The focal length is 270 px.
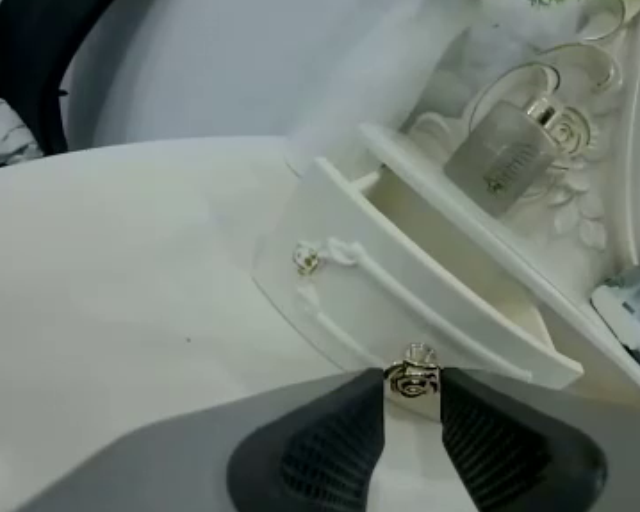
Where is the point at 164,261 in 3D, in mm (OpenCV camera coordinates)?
(-84, 3, 147)

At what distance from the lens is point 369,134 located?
158 millimetres

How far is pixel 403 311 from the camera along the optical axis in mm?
117

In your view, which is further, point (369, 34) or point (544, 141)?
point (369, 34)

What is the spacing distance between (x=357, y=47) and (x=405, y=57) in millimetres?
50

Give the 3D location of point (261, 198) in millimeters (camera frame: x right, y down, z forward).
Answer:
(-48, -45, 220)

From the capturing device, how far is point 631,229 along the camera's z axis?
155 millimetres

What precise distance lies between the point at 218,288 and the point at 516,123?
0.22 meters

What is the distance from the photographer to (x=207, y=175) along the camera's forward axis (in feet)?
0.68

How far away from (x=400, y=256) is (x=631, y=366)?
0.25 meters

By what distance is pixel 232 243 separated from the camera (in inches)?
6.95

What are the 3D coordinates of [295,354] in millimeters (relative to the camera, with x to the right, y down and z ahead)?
(-14, 51, 142)

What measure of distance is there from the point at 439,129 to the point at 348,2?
0.636ft

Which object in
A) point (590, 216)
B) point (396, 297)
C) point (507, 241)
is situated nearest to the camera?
point (396, 297)

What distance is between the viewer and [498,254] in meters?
0.13

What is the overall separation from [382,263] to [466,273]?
0.08m

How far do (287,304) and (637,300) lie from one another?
302mm

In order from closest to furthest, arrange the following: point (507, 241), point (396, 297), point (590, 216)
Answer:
point (396, 297)
point (507, 241)
point (590, 216)

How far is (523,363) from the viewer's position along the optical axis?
97 millimetres

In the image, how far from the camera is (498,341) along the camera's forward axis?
9.9 centimetres

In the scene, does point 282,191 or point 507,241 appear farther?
point 282,191

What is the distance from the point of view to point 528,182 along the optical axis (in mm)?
154

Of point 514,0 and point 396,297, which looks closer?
point 396,297
